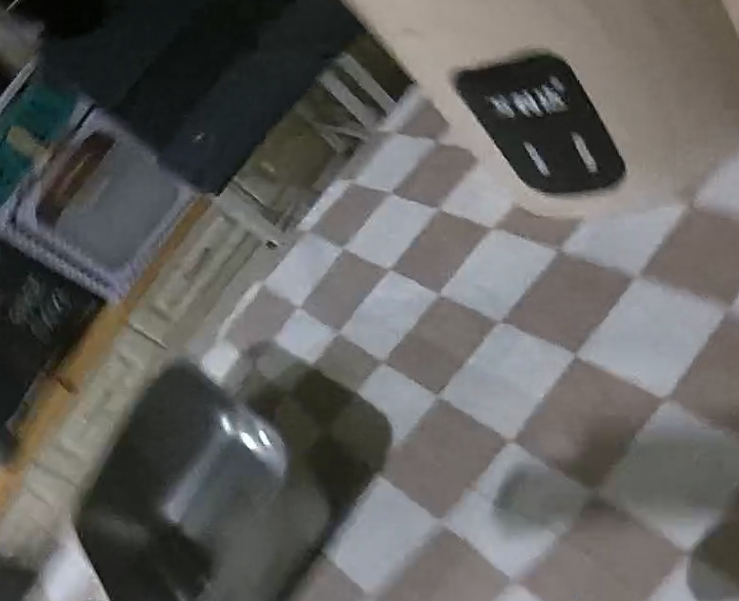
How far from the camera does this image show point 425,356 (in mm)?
316

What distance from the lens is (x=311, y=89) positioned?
151.9 centimetres

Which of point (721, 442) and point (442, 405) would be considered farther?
point (442, 405)

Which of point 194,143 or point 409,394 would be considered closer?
point 409,394

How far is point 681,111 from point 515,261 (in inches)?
4.39

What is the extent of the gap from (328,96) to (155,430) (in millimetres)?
1301

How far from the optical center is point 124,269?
1.83 m

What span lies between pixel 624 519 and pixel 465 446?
0.08 metres

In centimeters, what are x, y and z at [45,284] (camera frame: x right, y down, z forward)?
(-86.0, -7.3, 177.2)

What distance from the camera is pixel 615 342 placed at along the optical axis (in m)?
0.26

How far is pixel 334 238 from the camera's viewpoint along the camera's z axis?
1.363 ft

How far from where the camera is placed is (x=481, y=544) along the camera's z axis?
243 mm

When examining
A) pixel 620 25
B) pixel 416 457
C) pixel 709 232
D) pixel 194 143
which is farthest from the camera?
pixel 194 143

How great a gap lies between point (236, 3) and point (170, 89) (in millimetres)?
275

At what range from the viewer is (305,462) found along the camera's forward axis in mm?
324

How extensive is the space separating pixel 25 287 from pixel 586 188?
1.79 m

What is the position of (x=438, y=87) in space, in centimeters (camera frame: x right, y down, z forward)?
(2.4, -7.5, 23.9)

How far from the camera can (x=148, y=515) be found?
1.137 feet

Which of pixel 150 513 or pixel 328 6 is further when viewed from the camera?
pixel 328 6

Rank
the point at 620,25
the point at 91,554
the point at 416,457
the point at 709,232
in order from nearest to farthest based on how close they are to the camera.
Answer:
the point at 620,25 → the point at 709,232 → the point at 416,457 → the point at 91,554

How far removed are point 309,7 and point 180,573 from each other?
5.547 feet

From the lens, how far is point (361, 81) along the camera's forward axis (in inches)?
60.98

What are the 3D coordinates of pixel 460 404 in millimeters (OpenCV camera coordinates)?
(37, 42, 287)
